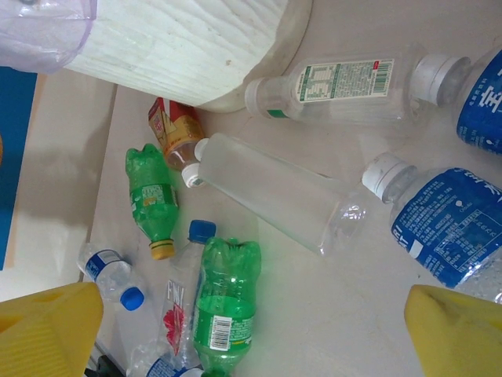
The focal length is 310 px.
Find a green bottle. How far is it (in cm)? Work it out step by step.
Position in the image: (224, 303)
Edge pixels: (196, 301), (254, 308)
Size in pixels = √((254 - 196)² + (308 - 301)²) = 58 px
Physical size ≈ 5.8 cm
Depth = focal length · physical size / size in pixels = 310 · 5.8 / 58 = 31.0 cm
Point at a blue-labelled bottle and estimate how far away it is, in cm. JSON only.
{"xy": [447, 227], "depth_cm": 16.8}
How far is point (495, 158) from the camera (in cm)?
20.8
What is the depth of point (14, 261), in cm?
60.5
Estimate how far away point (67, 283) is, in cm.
68.6
